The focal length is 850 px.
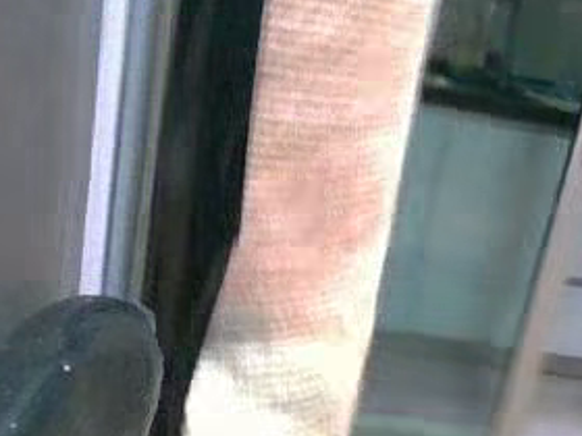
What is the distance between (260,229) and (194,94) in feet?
0.068

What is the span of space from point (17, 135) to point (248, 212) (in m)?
0.033

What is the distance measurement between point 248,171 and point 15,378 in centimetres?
5.1

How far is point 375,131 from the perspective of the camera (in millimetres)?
120

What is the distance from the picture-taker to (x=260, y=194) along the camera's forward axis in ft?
0.389

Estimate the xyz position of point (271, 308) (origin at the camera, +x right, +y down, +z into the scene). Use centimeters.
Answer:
(-0.3, 1.3, 12.4)

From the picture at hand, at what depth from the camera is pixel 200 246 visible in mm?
122

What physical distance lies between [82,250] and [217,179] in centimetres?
2.3

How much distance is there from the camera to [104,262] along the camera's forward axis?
4.88 inches

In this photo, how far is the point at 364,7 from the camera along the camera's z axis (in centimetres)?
11.2

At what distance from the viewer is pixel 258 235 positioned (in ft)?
0.395

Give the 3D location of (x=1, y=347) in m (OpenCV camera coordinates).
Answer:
(-0.027, 0.012, 0.081)

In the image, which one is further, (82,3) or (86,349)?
(82,3)

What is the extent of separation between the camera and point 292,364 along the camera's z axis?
0.417 feet

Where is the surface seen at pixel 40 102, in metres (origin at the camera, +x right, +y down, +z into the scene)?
(-0.034, -0.015, 0.118)

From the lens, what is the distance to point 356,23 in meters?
0.112

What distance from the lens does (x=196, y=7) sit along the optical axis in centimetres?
11.1

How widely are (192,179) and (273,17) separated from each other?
0.025m

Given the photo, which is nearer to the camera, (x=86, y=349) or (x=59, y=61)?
(x=86, y=349)

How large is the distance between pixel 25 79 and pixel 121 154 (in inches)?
0.62
